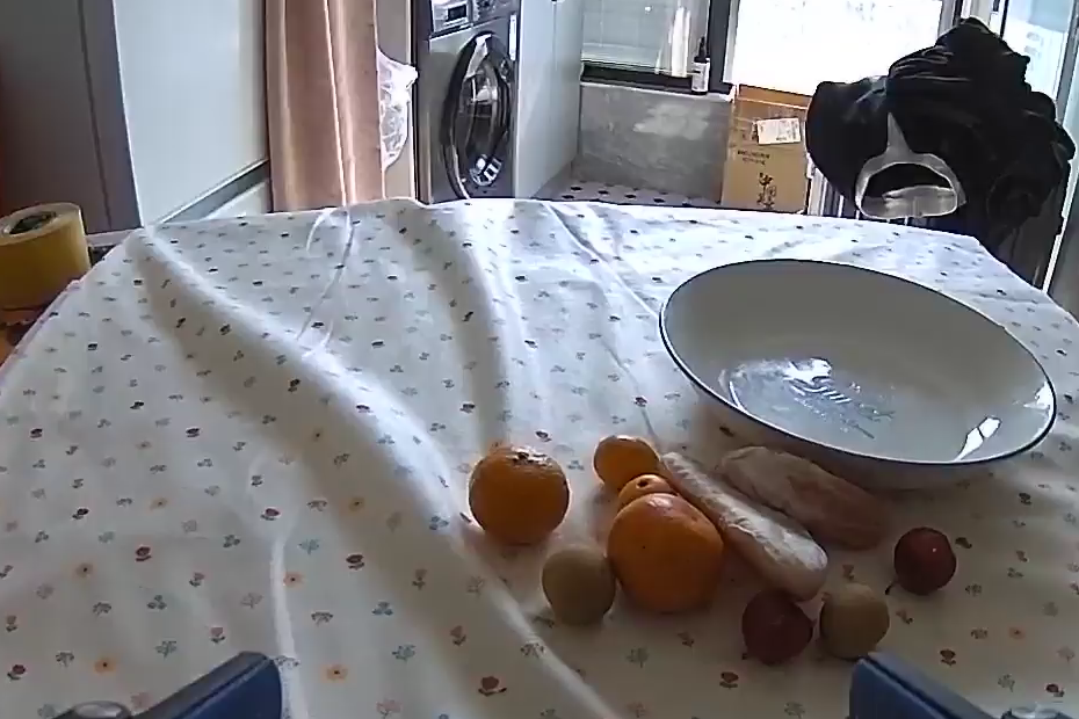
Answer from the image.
Q: is the large orange at (660, 542) narrow enough for a gripper opening of 2cm? Answer yes or no.
A: no
Q: The white plate at (880, 375) stays put while the large orange at (660, 542) is moved to it. Is that move closer to the camera or farther from the camera?
A: farther
Q: Which way must the dark red wrinkled fruit at (925, 558) move to reach the large orange at (660, 542), left or right?
A: left
Q: To get to the large orange at (660, 542), must the white plate at (880, 375) move right or left in the picture?
A: left
Q: The white plate at (880, 375) won't move. To reach it, does the large orange at (660, 542) go up or down in the image?
A: up
Q: Picture-wise, is the white plate at (880, 375) up or down from the dark red wrinkled fruit at (925, 558)?
A: up
